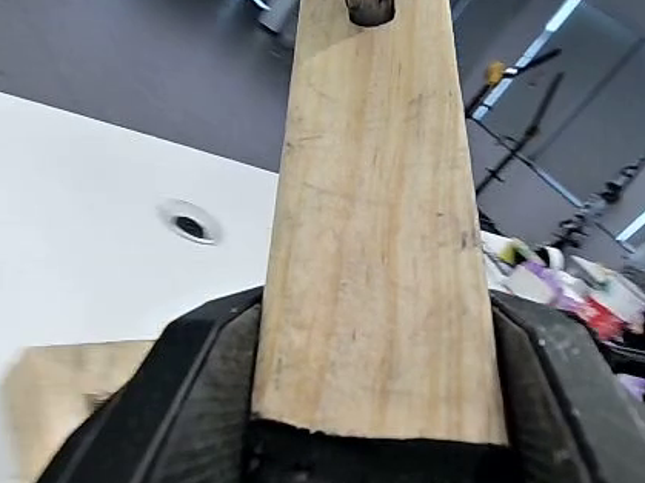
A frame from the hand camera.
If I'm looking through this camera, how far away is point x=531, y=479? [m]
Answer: 0.057
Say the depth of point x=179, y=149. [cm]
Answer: 53.7
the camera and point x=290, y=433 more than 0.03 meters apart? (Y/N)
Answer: Y.
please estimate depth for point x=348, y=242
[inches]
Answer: 3.4
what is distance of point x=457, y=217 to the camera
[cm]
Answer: 8.6
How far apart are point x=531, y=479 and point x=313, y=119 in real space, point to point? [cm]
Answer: 8.0
